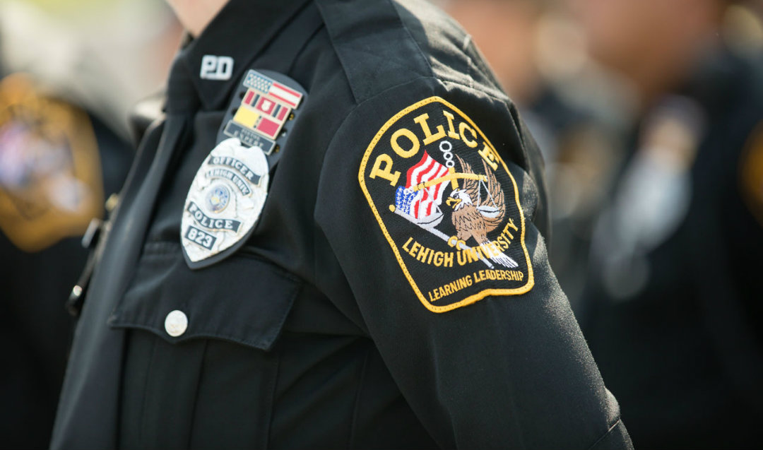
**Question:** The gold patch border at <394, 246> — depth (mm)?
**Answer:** Maybe 647 millimetres.

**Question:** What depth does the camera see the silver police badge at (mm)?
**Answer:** Around 706 millimetres.

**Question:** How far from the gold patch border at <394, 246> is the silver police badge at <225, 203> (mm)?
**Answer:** Just about 117 millimetres.

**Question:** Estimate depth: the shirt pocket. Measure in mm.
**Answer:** The shirt pocket sits about 704 millimetres away.

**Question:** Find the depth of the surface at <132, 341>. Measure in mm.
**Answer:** Around 728 millimetres.

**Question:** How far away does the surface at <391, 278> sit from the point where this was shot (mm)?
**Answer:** Looks like 649 millimetres.

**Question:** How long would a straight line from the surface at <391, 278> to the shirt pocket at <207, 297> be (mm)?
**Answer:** About 121 millimetres, straight-line.

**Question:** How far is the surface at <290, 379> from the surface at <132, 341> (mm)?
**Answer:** Straight line: 100 millimetres.

